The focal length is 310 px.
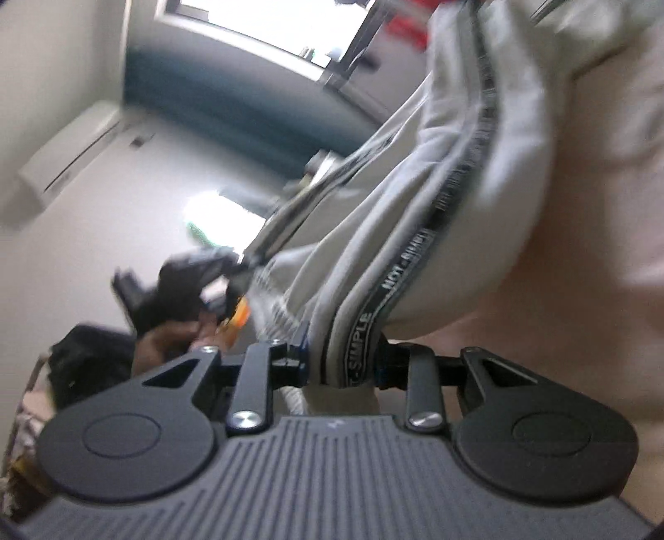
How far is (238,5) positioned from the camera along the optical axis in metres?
1.31

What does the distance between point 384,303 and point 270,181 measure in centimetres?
207.8

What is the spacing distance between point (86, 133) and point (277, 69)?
1.29 metres

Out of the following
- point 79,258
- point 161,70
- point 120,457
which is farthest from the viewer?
point 161,70

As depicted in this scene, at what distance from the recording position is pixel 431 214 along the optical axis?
0.320ft

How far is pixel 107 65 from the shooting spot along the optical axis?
4.373 ft

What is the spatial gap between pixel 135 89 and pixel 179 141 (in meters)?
0.61

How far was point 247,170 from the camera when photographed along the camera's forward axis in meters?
1.99

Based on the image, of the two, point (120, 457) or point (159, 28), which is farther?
point (159, 28)

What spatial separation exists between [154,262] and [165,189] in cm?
49.4

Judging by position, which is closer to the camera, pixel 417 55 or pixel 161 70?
pixel 417 55

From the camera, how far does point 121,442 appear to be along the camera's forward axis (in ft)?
0.13

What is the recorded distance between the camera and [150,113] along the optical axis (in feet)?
5.89

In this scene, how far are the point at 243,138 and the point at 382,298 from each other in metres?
2.04

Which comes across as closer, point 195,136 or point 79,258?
point 79,258

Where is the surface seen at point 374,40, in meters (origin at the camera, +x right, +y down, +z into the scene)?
(0.191, -1.162, 1.317)

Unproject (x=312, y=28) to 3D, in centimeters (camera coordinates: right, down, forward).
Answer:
(-14.5, -134.5, 141.5)

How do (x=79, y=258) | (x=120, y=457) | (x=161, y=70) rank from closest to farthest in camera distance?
(x=120, y=457), (x=79, y=258), (x=161, y=70)

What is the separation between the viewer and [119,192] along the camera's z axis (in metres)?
1.51

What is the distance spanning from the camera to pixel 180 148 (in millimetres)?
1825

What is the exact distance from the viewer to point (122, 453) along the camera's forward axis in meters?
0.04

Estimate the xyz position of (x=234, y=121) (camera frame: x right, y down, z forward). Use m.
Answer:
(-0.666, -0.902, 1.778)

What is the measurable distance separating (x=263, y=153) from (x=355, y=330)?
2024 mm
